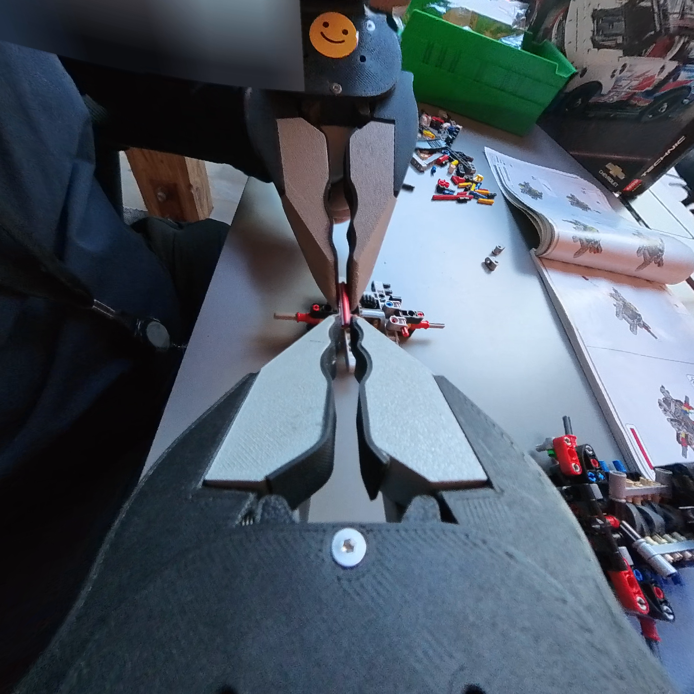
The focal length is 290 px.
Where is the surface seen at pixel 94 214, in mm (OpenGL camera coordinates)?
(-181, 95, -209)

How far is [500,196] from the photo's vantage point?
16.12 inches

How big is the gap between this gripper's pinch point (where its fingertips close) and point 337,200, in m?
0.110

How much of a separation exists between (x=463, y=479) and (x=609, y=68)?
0.785m

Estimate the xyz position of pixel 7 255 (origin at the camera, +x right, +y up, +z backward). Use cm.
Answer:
(-17.1, 4.6, -14.7)

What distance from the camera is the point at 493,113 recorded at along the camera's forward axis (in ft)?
1.747

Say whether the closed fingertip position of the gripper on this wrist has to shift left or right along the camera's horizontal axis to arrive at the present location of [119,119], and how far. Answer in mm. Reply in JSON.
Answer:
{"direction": "left", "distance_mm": 232}

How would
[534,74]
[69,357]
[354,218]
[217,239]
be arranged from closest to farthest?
[354,218] < [69,357] < [217,239] < [534,74]

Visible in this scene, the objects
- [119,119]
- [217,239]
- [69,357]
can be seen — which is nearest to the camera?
[69,357]

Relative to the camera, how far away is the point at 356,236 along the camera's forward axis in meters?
0.152

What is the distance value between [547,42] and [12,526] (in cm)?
101.0

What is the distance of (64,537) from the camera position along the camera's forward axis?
0.199 meters

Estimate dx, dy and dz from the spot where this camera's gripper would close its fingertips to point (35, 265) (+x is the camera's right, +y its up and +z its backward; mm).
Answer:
(-170, 31, -7)

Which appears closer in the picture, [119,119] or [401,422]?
[401,422]

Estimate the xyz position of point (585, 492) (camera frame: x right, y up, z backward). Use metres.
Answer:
(0.136, -0.083, -0.166)

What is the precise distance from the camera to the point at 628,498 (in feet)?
0.568

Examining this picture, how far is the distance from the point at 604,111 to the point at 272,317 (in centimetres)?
69.7

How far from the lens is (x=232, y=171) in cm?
147.7

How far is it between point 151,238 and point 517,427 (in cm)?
45.9

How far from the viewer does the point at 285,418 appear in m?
0.079

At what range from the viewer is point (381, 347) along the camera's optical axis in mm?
109

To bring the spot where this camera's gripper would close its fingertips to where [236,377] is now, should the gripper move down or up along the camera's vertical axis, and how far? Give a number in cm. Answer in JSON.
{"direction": "down", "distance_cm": 3.4}

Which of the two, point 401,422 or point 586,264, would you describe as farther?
point 586,264

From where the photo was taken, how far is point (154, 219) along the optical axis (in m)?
0.400

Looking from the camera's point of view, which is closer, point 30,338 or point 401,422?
point 401,422

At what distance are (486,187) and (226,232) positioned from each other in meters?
0.377

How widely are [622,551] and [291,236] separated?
0.317 metres
